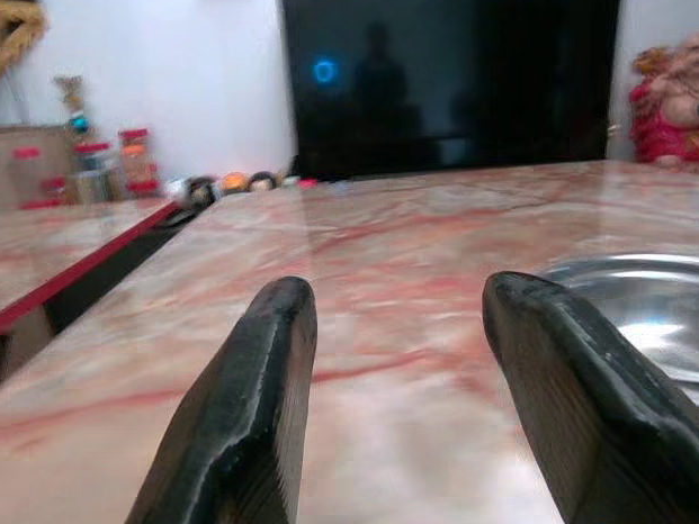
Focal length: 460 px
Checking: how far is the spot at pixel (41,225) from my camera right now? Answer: It's roughly 85.7 cm from the lens.
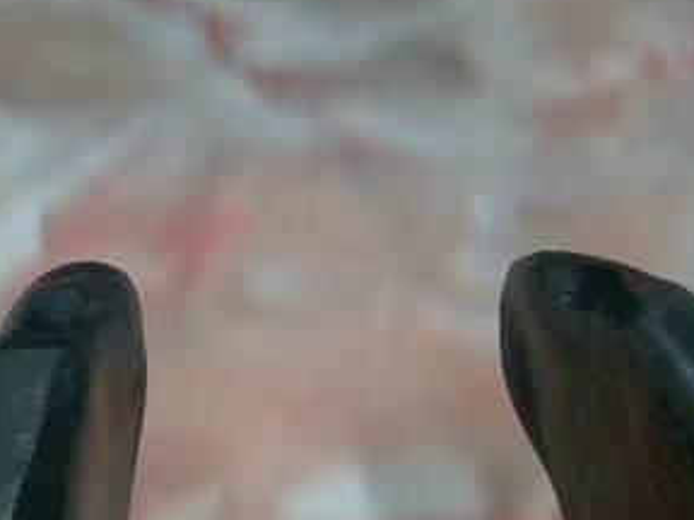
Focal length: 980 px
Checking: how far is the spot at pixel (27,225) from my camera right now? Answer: It's roughly 24.8 cm from the lens.
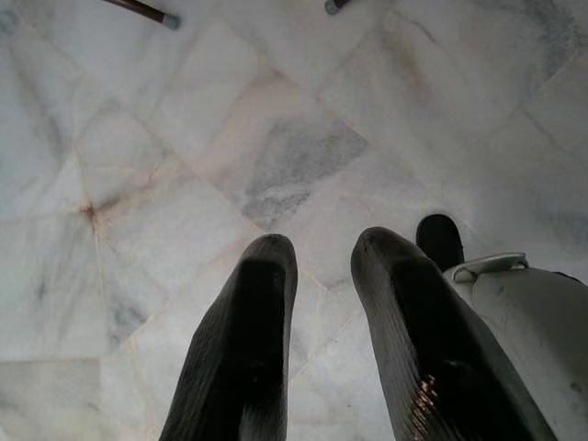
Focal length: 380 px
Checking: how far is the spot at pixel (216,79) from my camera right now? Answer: It's roughly 74.4 cm from the lens.
